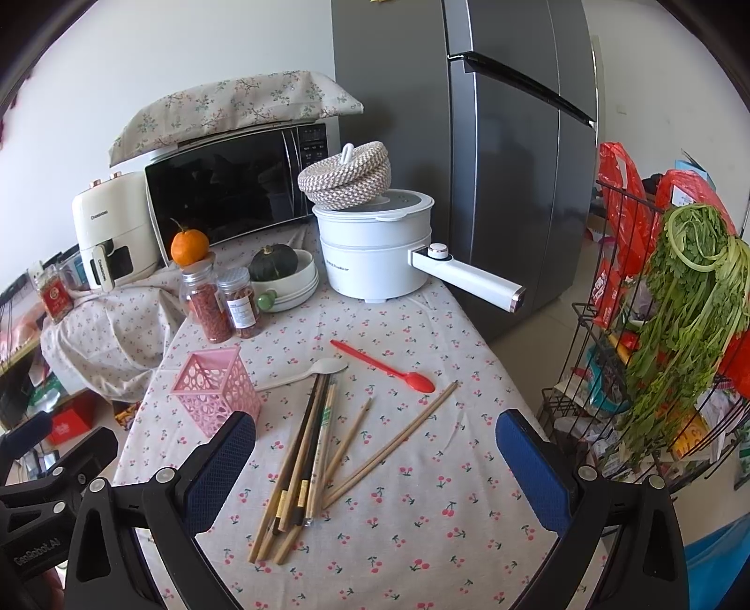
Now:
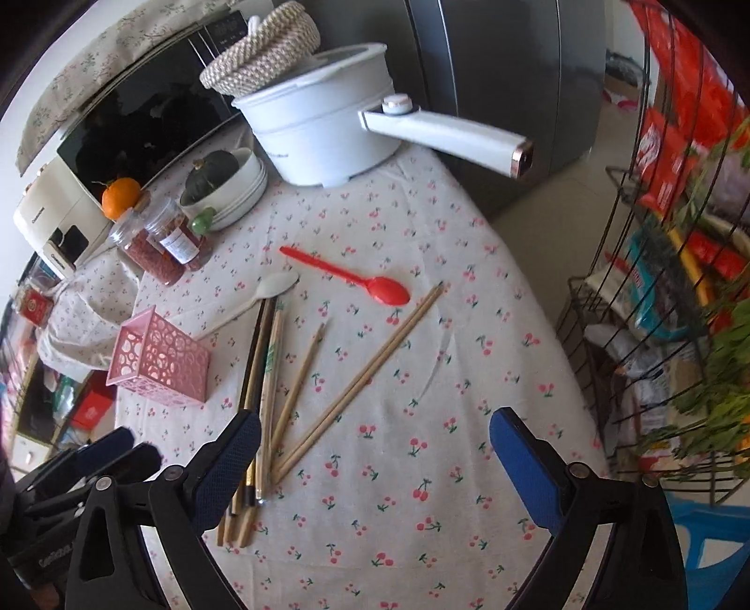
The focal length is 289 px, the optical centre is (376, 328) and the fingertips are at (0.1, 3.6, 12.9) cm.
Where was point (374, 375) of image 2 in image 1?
[410, 435]
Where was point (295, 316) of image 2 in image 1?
[345, 391]
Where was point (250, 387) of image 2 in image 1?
[306, 434]
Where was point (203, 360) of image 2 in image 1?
[256, 408]
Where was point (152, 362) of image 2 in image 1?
[229, 389]
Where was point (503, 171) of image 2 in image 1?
[505, 307]
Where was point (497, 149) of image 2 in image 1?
[502, 292]
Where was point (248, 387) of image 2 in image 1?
[304, 434]
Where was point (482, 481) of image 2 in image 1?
[492, 502]
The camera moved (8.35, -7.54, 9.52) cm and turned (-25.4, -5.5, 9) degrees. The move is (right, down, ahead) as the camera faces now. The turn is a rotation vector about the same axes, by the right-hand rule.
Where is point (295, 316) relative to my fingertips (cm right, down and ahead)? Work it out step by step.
Same point in image 1: (345, 391)
Lens distortion: small
Without the rotation = (345, 391) rotated by (25.4, 5.5, -9) degrees = (373, 263)
Parallax in x = 373 - 295 = 78 px
Pixels from centre = 373 - 376 = -3 px
Depth = (focal length × move right - pixels from centre × move ahead) / parallax = (289 × 8.35 - (-3) × 9.52) / 78 = (2413.15 - (-28.56)) / 78 = 2441.71 / 78 = 31.3 cm
Right of the camera ≈ -9.1 cm
Down from the camera ≈ -1.3 cm
From the fingertips = (right, down, depth) - fingertips = (-9.1, -1.3, 31.3) - (0.1, 3.6, 12.9) = (-9.2, -4.9, 18.4) cm
Between the fingers? no
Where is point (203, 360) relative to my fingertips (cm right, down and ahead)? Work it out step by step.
Same point in image 1: (256, 408)
Lens distortion: too large to triangulate
Depth by eye ≈ 29.7 cm
Right of the camera ≈ -20.5 cm
Down from the camera ≈ 3.7 cm
From the fingertips = (right, down, depth) - fingertips = (-20.5, 3.7, 29.7) - (0.1, 3.6, 12.9) = (-20.6, 0.1, 16.8) cm
Between the fingers? no
